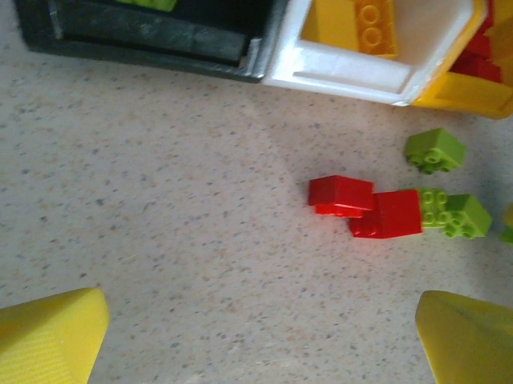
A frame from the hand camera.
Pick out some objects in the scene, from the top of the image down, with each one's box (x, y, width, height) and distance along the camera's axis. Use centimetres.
- white plastic bin: [263, 0, 211, 106]; 20.9 cm
- yellow toy brick: [301, 0, 96, 58]; 22.0 cm
- yellow plastic bin: [414, 0, 99, 118]; 23.6 cm
- red toy brick: [479, 0, 16, 33]; 27.3 cm
- black plastic bin: [14, 0, 274, 82]; 16.8 cm
- red toy brick: [462, 33, 29, 26]; 26.4 cm
- red toy brick: [450, 56, 53, 27]; 26.5 cm
- green toy brick: [404, 128, 62, 46]; 24.2 cm
- red toy brick: [308, 175, 66, 43]; 19.7 cm
- green toy brick: [418, 188, 32, 41]; 24.6 cm
- red toy brick: [349, 190, 73, 48]; 21.5 cm
- green toy brick: [444, 194, 48, 44]; 24.5 cm

